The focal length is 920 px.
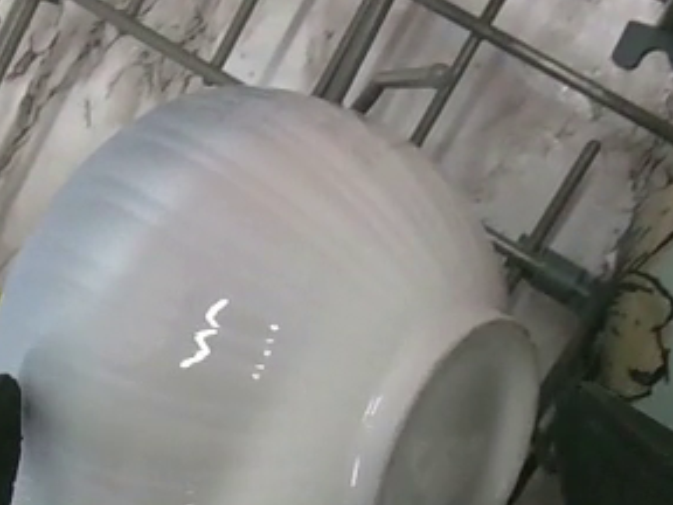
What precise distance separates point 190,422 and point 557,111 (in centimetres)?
16.2

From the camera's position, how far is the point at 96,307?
147mm

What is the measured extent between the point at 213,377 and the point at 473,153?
0.15m

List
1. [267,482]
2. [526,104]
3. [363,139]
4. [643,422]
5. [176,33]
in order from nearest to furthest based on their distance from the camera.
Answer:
[643,422] < [267,482] < [363,139] < [526,104] < [176,33]

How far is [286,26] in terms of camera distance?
28.4 centimetres

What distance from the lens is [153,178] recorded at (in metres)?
0.16

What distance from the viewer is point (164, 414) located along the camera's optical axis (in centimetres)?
14.5

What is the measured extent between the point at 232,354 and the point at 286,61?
15.8 cm

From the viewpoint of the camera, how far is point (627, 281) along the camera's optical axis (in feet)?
0.56

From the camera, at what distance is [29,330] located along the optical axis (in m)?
0.15

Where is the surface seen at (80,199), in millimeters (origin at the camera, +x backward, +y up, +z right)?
(-159, 9, -45)

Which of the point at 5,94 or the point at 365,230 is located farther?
the point at 5,94

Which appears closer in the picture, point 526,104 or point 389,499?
point 389,499

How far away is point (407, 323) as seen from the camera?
6.03 inches

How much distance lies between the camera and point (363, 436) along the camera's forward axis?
0.483 ft

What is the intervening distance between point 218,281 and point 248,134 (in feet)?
0.10

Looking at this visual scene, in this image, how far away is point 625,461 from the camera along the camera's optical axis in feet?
0.37

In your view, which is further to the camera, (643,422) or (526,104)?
(526,104)

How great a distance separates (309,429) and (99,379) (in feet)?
0.11

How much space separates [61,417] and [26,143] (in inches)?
7.02

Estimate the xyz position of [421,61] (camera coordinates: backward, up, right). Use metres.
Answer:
(-0.272, 0.056, 0.025)

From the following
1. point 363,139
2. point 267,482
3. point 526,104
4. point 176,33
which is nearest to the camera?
point 267,482

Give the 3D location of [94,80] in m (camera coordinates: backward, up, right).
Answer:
(-0.299, 0.056, -0.079)
